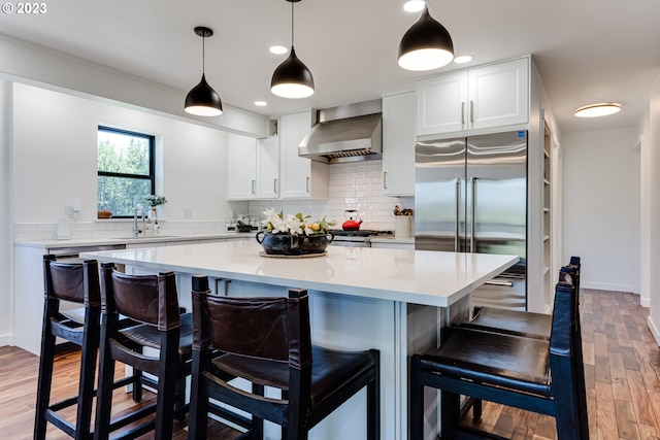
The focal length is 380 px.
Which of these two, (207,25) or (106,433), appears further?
(207,25)

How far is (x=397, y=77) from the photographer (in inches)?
143

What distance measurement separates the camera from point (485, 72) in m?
3.28

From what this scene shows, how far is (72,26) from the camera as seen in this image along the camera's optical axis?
2621 mm

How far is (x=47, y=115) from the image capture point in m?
3.60

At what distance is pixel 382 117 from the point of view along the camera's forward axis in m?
4.20

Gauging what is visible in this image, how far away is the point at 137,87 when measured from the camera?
360cm

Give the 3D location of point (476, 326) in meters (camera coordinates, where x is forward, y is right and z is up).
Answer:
(1.66, 0.63, -0.46)

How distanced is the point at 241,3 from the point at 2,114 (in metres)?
2.56

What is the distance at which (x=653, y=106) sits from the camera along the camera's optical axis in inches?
148

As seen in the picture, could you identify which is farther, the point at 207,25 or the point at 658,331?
the point at 658,331

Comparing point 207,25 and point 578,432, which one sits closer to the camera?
point 578,432

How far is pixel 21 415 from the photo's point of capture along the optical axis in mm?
2197

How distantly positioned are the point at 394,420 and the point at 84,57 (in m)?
3.47

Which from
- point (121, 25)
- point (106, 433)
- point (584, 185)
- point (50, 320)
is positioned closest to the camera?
point (106, 433)

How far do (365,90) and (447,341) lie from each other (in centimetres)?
312

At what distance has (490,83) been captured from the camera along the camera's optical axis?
3.26 meters

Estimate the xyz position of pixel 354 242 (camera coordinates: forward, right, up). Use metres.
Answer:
(4.05, 0.26, -0.24)

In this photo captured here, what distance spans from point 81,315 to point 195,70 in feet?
7.77

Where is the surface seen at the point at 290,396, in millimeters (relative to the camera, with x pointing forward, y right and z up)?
(1019, -105, -467)

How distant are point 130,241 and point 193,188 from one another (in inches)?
61.1

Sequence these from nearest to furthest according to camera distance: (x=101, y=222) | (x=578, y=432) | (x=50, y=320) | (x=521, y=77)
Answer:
(x=578, y=432) < (x=50, y=320) < (x=521, y=77) < (x=101, y=222)

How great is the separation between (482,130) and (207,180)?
3.54m
